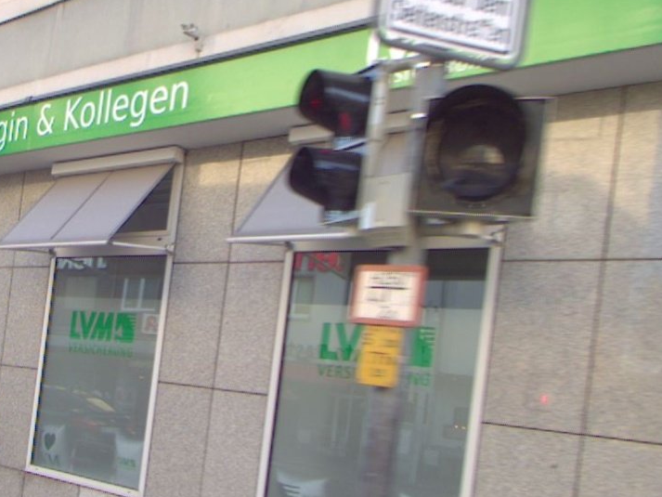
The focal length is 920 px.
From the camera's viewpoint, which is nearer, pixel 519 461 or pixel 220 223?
pixel 519 461

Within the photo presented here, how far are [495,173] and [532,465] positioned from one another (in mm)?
2436

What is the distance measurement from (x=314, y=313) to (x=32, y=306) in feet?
9.21

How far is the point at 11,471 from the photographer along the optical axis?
750cm

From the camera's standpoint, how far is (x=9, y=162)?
7.81m

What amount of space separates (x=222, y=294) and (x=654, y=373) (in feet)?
9.36

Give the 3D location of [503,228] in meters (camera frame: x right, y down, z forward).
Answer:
(0.53, -0.05, 3.19)

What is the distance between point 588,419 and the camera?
16.4 ft

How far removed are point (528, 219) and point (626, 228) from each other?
7.20ft

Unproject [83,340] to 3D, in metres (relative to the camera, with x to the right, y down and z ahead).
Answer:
(-2.04, 0.71, 7.42)

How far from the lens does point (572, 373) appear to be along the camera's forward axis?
16.7ft

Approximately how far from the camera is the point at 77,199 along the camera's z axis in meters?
7.31

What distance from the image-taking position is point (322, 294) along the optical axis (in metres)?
6.59

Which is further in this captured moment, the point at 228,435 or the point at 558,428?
the point at 228,435

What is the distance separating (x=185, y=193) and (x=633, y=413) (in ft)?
11.2

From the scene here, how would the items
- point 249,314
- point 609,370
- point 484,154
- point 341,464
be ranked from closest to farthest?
point 484,154, point 609,370, point 341,464, point 249,314

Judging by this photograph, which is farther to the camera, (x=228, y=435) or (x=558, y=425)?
(x=228, y=435)

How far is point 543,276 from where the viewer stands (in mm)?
5287

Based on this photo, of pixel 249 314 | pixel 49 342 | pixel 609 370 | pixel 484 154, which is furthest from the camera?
pixel 49 342

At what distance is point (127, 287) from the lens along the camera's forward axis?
8.40 metres

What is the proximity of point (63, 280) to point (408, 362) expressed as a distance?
17.2ft

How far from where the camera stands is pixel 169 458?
258 inches

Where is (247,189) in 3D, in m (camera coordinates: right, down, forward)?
(-0.60, -0.40, 6.60)
